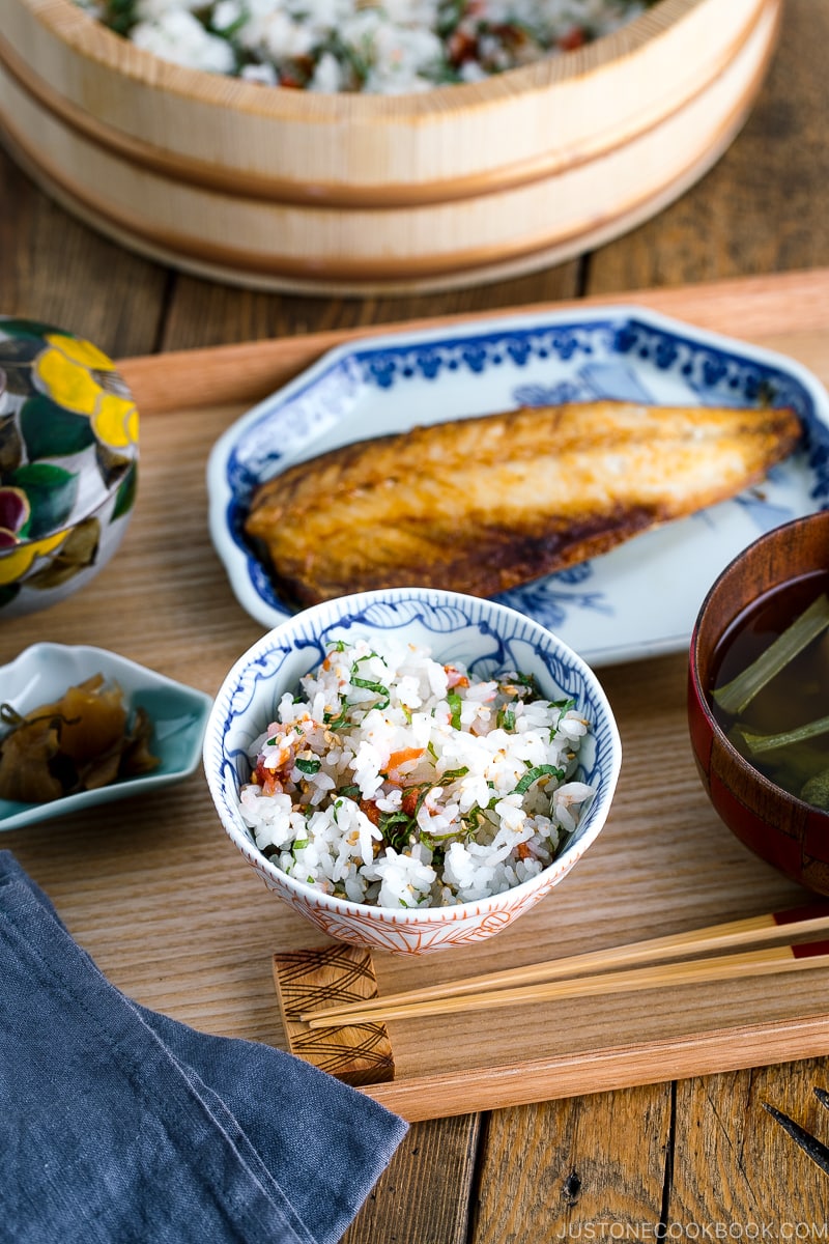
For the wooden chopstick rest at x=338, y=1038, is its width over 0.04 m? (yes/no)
No.
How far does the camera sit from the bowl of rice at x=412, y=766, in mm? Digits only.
551
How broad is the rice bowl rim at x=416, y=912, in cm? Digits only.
12
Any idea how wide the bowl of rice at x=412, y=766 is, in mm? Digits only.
117
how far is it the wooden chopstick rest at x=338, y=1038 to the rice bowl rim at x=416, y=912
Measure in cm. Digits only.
6
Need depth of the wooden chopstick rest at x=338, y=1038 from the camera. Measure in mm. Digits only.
555
